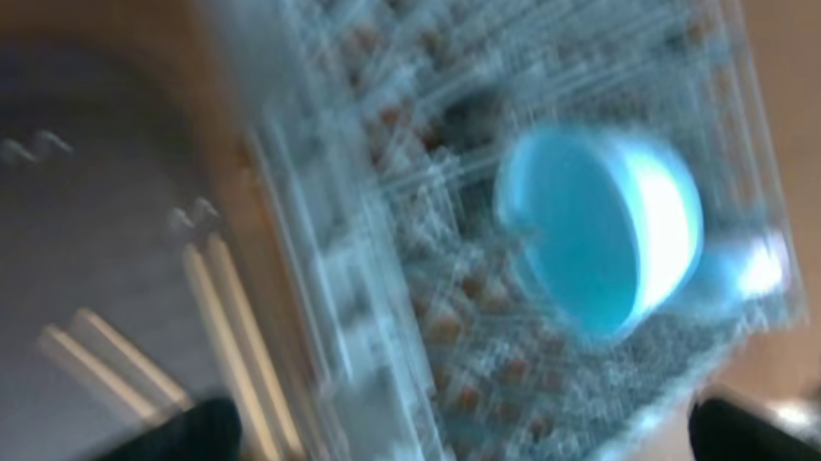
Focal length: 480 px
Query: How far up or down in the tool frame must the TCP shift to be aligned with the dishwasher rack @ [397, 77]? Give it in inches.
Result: Up 1.3 in.
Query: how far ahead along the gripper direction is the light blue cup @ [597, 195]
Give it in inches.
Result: 6.1 in.
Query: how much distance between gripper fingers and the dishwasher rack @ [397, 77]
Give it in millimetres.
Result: 282 mm.
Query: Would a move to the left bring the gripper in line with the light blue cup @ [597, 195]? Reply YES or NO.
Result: NO.
